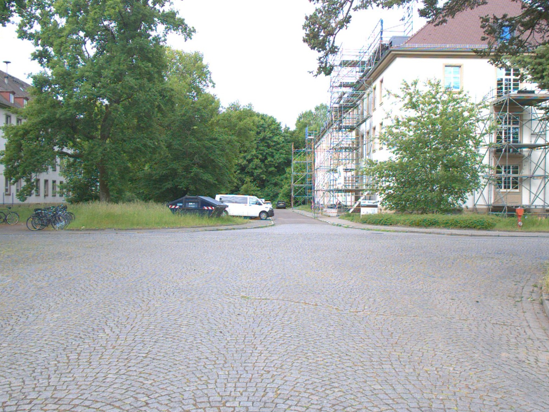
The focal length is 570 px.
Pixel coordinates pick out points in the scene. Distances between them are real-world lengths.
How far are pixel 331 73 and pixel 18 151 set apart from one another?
41668mm

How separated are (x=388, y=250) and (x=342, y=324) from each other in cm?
1106

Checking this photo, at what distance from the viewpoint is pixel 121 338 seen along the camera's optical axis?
6.34m

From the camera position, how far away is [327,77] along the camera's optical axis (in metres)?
13.2

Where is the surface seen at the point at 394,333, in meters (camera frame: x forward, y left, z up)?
(6.66, -1.41, -1.42)

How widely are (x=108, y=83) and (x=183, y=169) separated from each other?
20.4m

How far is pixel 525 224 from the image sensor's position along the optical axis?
1210 inches

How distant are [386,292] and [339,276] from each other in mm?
2080

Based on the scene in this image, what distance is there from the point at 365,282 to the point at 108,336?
567 centimetres

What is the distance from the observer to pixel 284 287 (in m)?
9.93

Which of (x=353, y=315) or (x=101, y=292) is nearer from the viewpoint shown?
(x=353, y=315)

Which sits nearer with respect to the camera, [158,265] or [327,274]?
[327,274]

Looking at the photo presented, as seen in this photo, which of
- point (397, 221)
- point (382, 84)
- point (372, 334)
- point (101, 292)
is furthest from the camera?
point (382, 84)

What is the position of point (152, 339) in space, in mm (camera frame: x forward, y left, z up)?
(6207, 1339, -1394)

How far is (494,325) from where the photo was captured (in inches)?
285

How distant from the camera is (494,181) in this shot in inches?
1650

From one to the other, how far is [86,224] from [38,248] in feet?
36.1

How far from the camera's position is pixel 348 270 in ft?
41.1

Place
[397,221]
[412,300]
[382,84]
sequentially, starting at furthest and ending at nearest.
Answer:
[382,84] > [397,221] > [412,300]

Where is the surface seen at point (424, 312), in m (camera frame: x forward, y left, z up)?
(7.96, -2.10, -1.42)

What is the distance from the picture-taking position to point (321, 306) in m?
8.25

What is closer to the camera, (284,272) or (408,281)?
(408,281)

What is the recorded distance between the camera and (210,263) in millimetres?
13720
